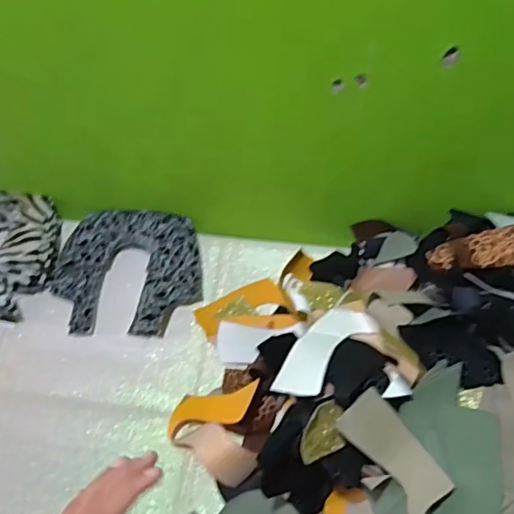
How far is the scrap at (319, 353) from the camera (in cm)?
54.0
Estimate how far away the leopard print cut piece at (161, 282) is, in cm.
72.5
